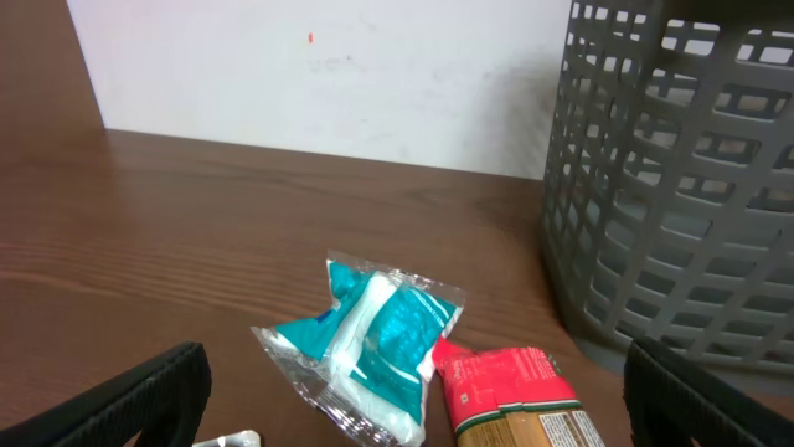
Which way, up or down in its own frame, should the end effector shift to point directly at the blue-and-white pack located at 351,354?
In the end effector's frame, the vertical direction toward the blue-and-white pack located at 351,354 is down.

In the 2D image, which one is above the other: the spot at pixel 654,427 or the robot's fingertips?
In the 2D image, the robot's fingertips are above the spot at pixel 654,427.

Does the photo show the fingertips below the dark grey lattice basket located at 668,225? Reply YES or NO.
YES.

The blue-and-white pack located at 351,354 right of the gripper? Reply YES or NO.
NO.

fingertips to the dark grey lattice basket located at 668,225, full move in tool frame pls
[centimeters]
Shift 15.5 centimetres to the right, 3.0 centimetres down and 13.6 centimetres forward.

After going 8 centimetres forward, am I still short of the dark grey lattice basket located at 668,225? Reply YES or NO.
YES.

